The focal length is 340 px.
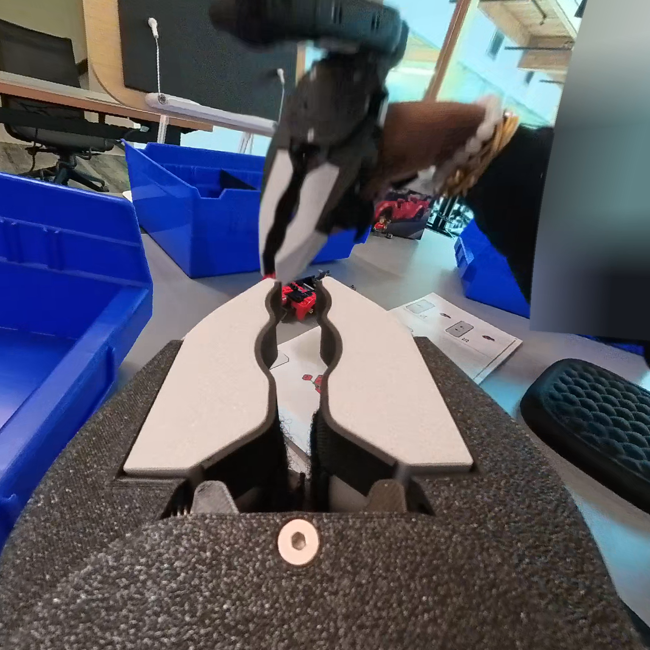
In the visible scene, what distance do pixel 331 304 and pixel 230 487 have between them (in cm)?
6.0

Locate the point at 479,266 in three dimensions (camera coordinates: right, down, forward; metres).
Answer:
(0.221, -0.086, 0.509)

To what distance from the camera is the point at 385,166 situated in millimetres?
236

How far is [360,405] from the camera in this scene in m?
0.077

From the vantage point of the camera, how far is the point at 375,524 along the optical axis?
0.054 meters

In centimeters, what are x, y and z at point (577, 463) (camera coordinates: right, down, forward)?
(18.5, 10.1, 27.5)

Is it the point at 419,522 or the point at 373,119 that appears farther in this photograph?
the point at 373,119

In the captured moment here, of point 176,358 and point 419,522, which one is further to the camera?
point 176,358

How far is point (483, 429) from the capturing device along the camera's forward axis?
0.074 meters

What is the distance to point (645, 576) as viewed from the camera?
0.701ft

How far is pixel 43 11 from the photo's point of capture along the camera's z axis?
3.447 meters

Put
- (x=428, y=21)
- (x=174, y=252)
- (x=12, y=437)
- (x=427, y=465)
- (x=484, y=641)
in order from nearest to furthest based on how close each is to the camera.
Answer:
(x=484, y=641), (x=427, y=465), (x=12, y=437), (x=174, y=252), (x=428, y=21)

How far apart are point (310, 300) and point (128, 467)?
287 millimetres

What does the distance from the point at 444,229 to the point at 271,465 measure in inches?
187.16

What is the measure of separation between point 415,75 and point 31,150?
4967 millimetres

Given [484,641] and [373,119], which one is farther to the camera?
[373,119]

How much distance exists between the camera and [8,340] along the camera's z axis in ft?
0.678

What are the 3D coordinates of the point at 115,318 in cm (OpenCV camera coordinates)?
(-11.6, -0.4, 18.0)

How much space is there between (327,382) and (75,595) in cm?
5.5

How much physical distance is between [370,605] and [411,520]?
13 millimetres

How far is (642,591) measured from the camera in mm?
205

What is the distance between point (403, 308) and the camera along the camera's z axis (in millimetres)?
440

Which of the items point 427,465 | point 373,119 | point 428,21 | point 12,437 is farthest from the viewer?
point 428,21
